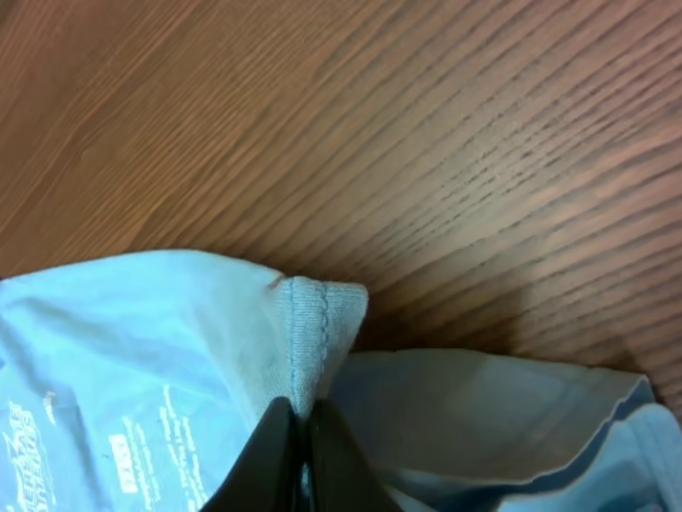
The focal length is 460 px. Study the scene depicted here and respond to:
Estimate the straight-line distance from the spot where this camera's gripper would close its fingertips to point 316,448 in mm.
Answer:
25

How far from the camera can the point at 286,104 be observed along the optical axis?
0.255 m

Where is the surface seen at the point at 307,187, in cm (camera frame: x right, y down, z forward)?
(-1.9, -3.7, 25.0)

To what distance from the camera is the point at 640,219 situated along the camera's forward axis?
0.186 m

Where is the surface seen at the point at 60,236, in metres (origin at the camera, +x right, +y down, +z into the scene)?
(-0.224, -0.015, 0.348)

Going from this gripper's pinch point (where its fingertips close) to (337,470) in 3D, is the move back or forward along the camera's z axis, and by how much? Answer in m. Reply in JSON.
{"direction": "back", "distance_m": 0.031}

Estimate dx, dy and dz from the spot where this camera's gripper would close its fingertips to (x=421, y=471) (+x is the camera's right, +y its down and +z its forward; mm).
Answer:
(43, 60, 111)

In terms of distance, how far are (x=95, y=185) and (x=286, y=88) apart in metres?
0.173

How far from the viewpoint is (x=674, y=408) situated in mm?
182

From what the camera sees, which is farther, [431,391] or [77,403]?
[77,403]

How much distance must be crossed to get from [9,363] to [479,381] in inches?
14.82

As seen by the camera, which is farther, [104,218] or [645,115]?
[104,218]

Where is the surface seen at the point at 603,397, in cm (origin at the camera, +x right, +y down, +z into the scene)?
(10.2, 5.5, 18.9)

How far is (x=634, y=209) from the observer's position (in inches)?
7.37

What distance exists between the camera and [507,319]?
0.207 metres

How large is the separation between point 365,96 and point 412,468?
0.584 feet

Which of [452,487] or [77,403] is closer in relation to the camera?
[452,487]

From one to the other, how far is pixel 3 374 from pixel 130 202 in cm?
21.1

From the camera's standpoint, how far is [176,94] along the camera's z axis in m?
0.291

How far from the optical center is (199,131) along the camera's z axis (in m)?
0.283

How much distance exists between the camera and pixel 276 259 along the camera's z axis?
259 mm

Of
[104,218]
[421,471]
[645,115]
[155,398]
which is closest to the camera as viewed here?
[645,115]

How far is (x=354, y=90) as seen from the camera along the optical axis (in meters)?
0.237

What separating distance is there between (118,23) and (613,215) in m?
0.331

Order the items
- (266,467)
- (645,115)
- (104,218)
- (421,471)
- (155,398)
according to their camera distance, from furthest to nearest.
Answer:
(104,218), (155,398), (421,471), (645,115), (266,467)

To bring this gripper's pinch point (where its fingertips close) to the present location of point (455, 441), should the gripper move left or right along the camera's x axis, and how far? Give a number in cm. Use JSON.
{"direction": "right", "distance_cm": 5.8}

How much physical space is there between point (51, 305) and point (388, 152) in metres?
0.297
